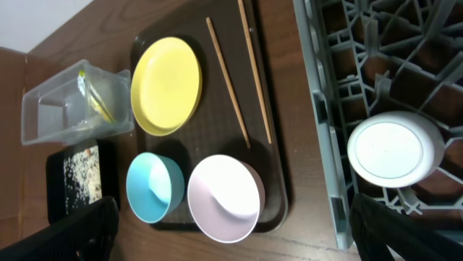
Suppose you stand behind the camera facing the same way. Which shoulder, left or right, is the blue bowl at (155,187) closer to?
Left.

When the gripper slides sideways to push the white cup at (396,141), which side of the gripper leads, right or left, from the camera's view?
Right.

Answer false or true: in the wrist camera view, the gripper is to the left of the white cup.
True.

